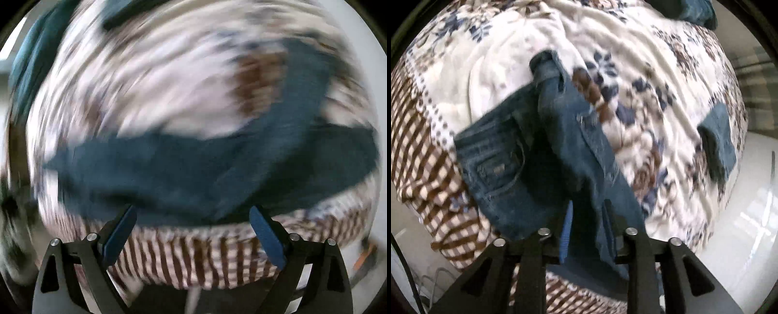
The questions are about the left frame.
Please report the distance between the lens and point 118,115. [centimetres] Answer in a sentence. I'd say 28.0 centimeters.
